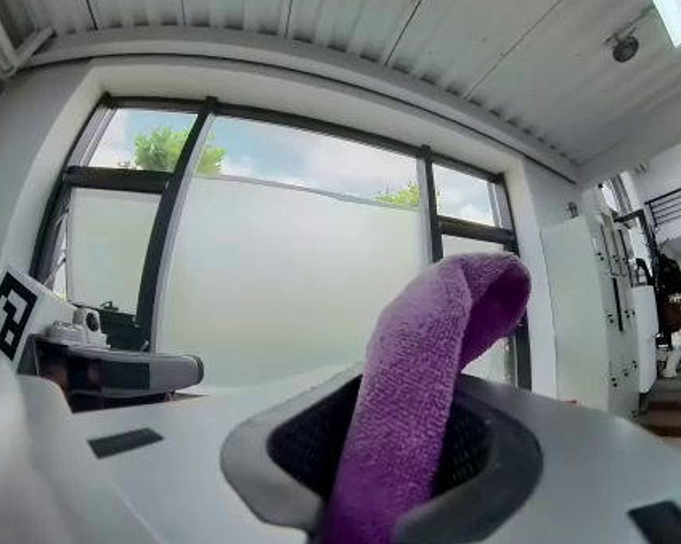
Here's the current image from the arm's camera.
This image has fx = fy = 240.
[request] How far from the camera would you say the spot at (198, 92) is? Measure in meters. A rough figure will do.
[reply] ~1.34 meters
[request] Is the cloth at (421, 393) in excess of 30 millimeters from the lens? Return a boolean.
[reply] true
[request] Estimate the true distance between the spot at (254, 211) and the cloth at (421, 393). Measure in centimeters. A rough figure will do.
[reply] ~149 centimeters
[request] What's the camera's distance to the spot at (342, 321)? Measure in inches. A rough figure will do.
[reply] ~56 inches
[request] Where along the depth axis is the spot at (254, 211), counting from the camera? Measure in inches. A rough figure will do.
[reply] ~55 inches
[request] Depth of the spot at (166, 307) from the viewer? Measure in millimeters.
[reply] ~1199 millimeters
